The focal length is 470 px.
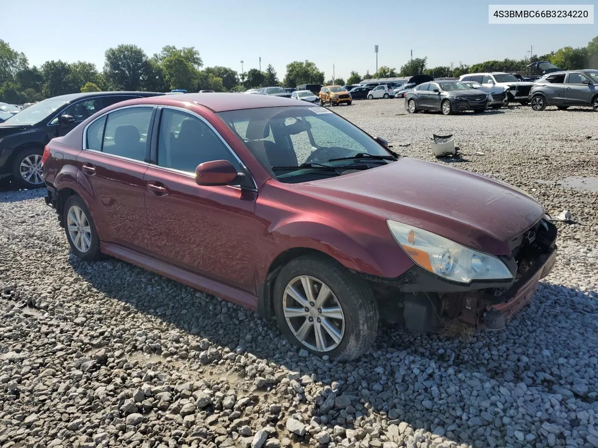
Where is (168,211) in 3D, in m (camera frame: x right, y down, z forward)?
(-1.10, -0.11, 4.00)

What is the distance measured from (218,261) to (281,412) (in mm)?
1336

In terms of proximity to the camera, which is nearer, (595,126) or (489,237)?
(489,237)

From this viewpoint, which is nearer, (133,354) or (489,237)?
(489,237)

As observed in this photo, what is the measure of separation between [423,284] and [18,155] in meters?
9.04

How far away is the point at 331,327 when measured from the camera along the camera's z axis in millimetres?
3174

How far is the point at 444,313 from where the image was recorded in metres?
2.95

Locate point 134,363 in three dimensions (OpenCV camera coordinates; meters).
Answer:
(-1.19, 1.01, 3.40)

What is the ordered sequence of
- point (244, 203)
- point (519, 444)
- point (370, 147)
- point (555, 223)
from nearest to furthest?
point (519, 444)
point (244, 203)
point (370, 147)
point (555, 223)

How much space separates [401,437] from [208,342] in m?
1.65

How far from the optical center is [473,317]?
2889 millimetres

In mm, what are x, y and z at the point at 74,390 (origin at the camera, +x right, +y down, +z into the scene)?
(-1474, 1094, 3096)

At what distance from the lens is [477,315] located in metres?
2.88

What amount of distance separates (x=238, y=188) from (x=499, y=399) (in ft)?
7.29

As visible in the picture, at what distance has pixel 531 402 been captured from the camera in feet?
9.04

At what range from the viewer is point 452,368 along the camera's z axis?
310 centimetres

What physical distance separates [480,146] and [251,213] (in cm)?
1045

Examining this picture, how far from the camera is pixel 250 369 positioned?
3.22 m

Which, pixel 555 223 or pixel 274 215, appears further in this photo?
pixel 555 223

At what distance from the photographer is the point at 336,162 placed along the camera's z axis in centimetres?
385

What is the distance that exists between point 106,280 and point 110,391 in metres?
1.99

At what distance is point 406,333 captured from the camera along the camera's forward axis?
11.7 feet

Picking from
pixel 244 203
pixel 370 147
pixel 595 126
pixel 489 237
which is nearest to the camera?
pixel 489 237
